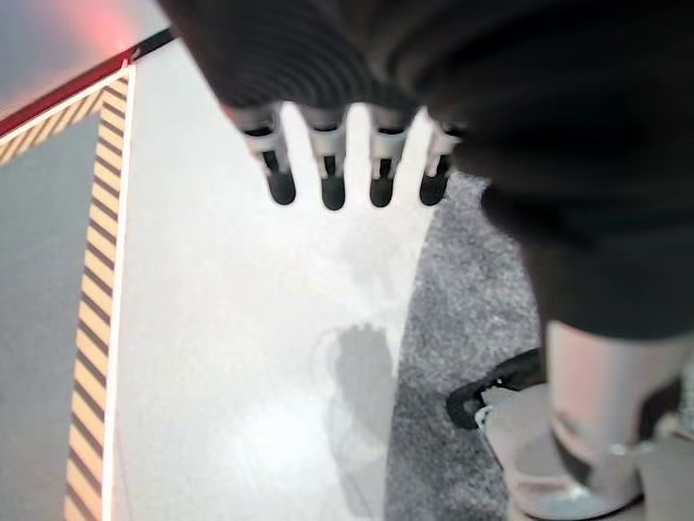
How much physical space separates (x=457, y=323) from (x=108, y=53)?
3.833 ft

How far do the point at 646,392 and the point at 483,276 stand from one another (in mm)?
458

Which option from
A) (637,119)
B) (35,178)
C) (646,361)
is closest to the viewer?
(637,119)

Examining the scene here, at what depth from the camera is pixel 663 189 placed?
74 mm

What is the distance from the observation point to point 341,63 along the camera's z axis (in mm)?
69

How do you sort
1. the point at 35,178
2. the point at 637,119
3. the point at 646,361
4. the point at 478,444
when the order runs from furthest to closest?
1. the point at 35,178
2. the point at 478,444
3. the point at 646,361
4. the point at 637,119

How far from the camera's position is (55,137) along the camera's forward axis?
0.939 m

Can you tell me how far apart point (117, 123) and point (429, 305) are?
0.947m

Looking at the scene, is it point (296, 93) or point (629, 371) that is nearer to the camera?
point (296, 93)

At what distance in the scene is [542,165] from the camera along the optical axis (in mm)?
79

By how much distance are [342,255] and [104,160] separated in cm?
70.9

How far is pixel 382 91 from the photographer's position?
0.259 feet

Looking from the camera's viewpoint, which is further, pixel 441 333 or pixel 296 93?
pixel 441 333

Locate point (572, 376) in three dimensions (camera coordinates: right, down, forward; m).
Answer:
(0.092, 0.040, 0.143)

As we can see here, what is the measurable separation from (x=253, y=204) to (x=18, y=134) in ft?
2.757

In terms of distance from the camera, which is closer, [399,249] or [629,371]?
[629,371]

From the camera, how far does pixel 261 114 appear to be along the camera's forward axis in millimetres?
89

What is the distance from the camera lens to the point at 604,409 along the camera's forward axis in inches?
5.87

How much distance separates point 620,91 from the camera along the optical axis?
6.8 centimetres

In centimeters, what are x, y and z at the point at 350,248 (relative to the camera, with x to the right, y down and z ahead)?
(-0.6, -6.2, 65.2)

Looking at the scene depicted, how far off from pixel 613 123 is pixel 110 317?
0.888 metres

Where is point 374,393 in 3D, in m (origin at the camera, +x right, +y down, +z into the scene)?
(0.035, 0.191, 0.572)

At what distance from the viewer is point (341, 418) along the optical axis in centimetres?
57.5
